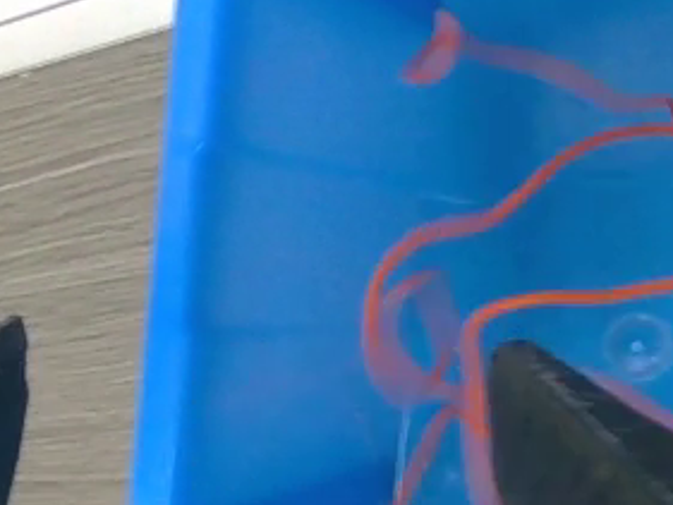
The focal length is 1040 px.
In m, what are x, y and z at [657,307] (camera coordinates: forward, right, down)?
(0.272, 0.082, 0.014)

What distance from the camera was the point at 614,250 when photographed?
27.8 centimetres

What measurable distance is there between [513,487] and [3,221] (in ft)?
0.938

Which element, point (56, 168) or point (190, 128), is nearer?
point (190, 128)

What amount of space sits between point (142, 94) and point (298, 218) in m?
0.137

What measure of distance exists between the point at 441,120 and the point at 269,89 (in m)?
0.081

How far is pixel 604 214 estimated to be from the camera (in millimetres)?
279

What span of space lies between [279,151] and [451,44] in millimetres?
85

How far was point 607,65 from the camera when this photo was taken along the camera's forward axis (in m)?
0.279

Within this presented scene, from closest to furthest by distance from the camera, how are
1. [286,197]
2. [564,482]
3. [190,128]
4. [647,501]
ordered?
[647,501] < [564,482] < [190,128] < [286,197]

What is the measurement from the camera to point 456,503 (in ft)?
0.959

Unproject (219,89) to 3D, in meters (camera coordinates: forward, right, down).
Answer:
(0.210, -0.024, -0.033)

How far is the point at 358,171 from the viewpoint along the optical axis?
261mm

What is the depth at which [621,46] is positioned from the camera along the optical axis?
27.7 cm

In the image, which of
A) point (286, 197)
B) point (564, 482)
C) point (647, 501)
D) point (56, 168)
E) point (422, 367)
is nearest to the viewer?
point (647, 501)

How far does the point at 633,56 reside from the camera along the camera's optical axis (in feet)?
0.906

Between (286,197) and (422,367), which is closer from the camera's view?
(286,197)

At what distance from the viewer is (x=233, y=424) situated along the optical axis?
224mm

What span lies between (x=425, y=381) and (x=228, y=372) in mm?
88

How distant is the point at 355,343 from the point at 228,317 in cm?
5.8

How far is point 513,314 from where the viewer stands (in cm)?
28.8

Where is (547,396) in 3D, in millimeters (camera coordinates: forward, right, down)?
(126, 25, 17)

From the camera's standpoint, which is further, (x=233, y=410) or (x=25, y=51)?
(x=25, y=51)
